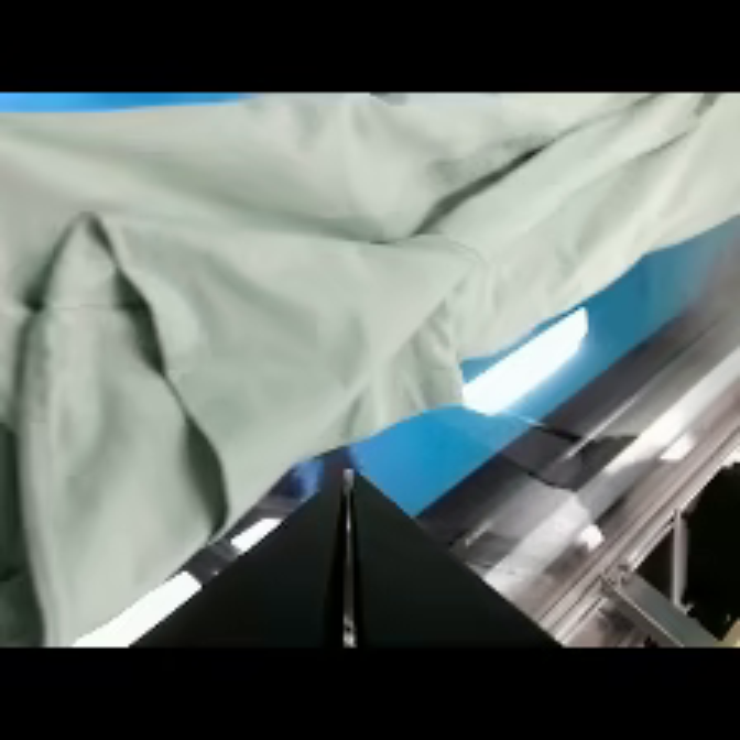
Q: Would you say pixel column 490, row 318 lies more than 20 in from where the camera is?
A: no
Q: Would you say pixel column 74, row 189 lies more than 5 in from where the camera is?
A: yes
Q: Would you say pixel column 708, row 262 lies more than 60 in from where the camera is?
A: no
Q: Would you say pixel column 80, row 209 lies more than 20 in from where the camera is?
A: no
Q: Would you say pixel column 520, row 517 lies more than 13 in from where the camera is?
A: yes
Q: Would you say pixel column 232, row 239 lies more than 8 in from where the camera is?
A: yes
